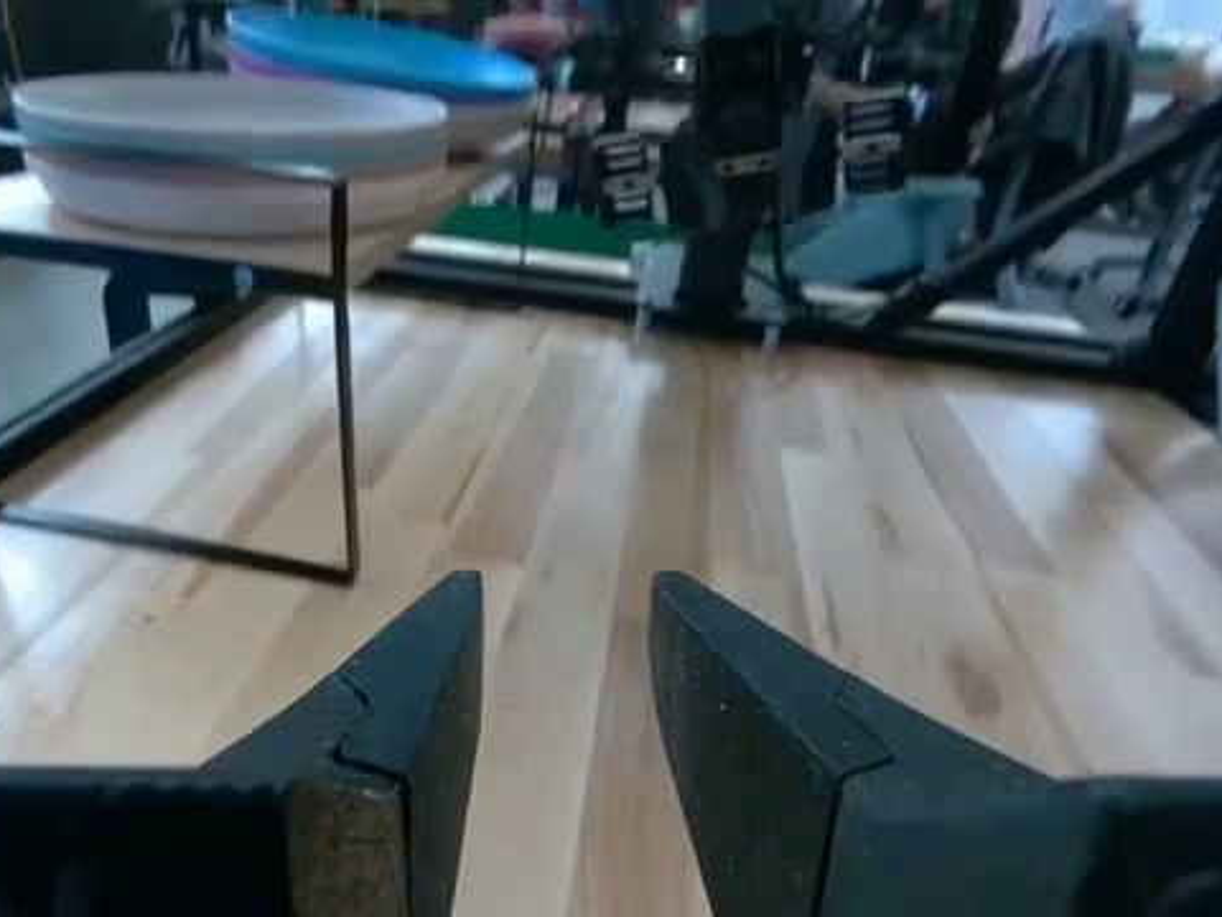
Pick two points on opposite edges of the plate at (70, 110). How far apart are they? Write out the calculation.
Real span ≈ 16.6 cm
Edge pixels: (13, 101), (445, 134)
Span in the image = √((445 - 13)² + (134 - 101)²) = 433 px
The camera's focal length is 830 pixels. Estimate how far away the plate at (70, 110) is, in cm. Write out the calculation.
Depth = focal length × real span / span in the image = 830 × 16.6 / 433 = 31.8 cm
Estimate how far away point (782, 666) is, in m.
0.077
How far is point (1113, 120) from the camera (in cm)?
185.7
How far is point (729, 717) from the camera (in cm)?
7.8
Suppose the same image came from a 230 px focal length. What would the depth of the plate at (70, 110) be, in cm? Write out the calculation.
Depth = focal length × real span / span in the image = 230 × 16.6 / 433 = 8.8 cm
